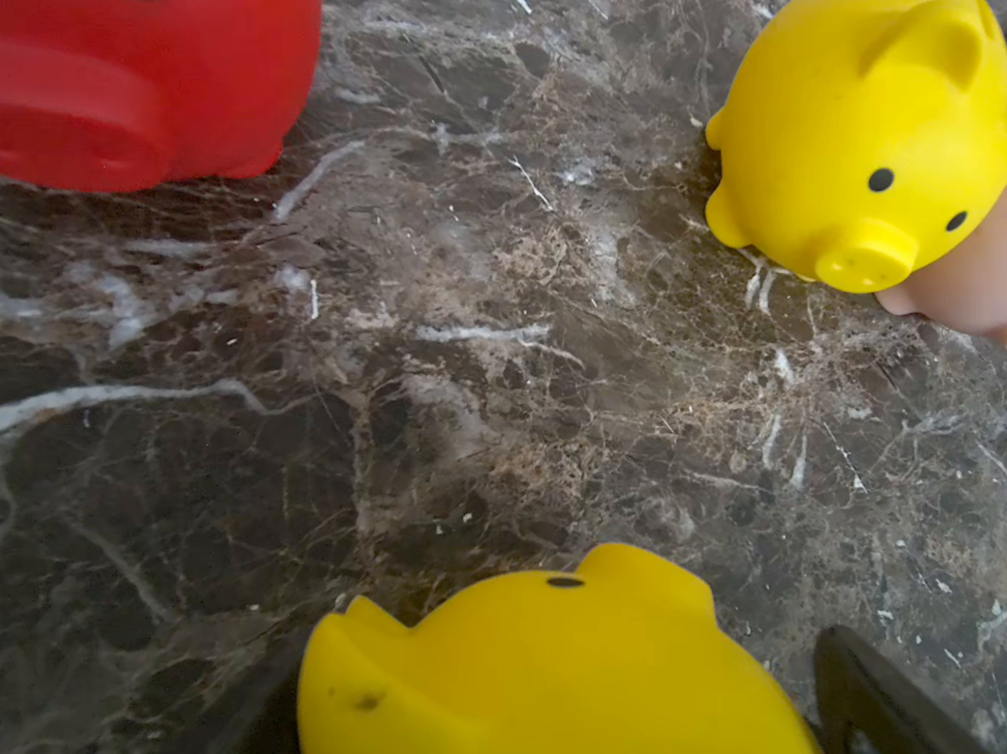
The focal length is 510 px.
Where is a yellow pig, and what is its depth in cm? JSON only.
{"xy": [876, 131], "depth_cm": 16.7}
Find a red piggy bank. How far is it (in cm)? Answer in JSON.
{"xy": [99, 49], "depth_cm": 9.3}
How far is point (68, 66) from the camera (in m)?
0.092
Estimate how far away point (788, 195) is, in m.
0.190
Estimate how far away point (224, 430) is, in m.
0.142
